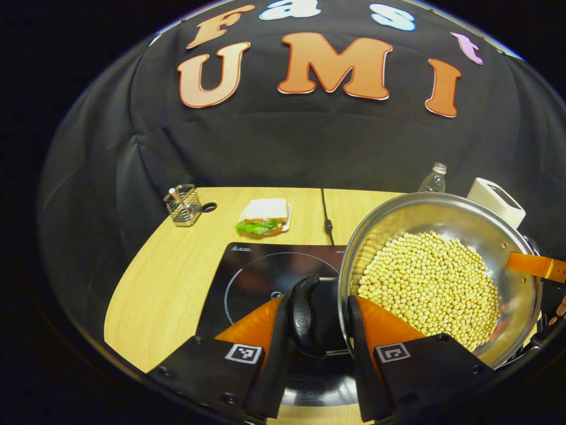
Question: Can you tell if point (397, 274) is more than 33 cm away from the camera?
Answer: No

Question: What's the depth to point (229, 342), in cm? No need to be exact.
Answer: ~7 cm

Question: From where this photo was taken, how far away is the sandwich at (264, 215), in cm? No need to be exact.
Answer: ~47 cm

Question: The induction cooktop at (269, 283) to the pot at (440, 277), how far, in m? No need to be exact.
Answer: ~0.26 m

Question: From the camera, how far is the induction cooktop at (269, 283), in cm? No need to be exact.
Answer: ~29 cm

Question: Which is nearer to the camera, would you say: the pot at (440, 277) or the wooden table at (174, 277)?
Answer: The pot

